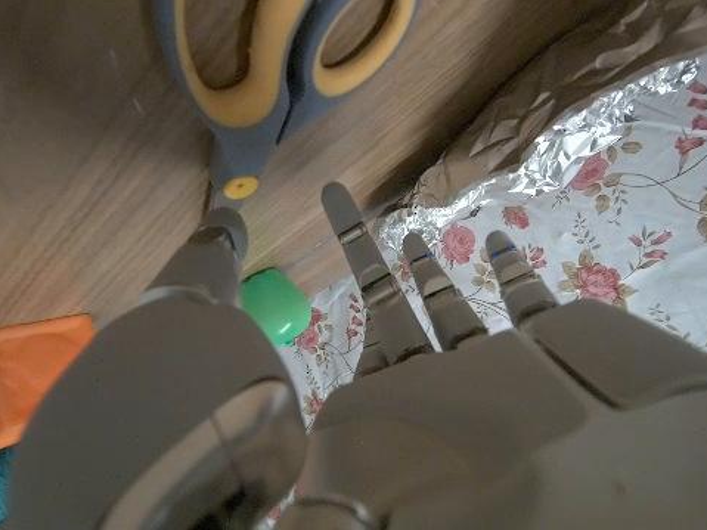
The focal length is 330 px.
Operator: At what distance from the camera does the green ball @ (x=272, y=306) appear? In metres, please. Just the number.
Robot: 0.326
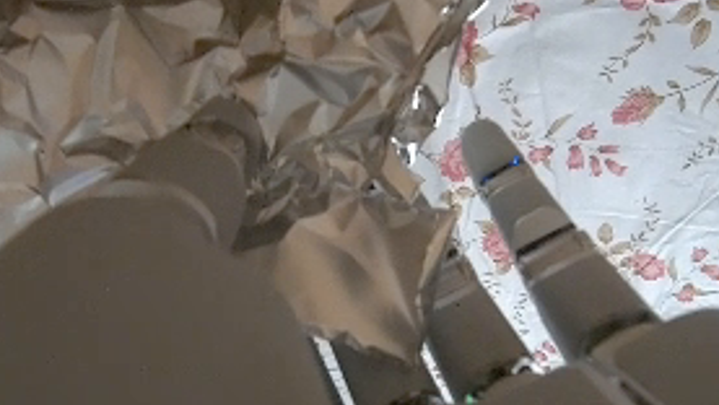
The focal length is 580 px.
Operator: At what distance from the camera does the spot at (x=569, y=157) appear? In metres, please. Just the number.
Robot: 0.671
